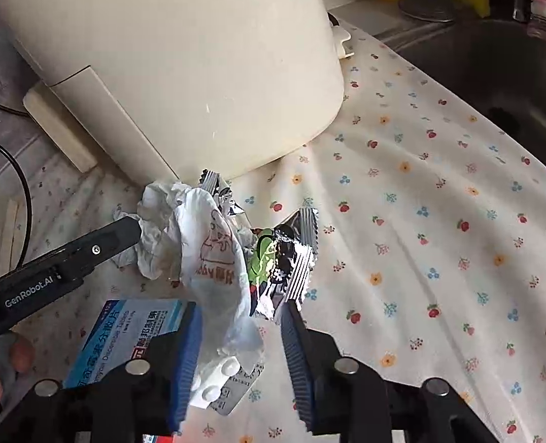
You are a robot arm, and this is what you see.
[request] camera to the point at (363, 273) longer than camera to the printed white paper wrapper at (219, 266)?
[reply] Yep.
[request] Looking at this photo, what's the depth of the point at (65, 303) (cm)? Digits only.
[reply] 22.6
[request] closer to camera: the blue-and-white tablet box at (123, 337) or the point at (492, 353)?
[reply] point at (492, 353)
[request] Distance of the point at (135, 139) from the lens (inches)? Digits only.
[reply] 7.2
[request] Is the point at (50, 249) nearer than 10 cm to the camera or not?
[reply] Nope.
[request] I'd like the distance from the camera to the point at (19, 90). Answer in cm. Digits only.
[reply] 28.3
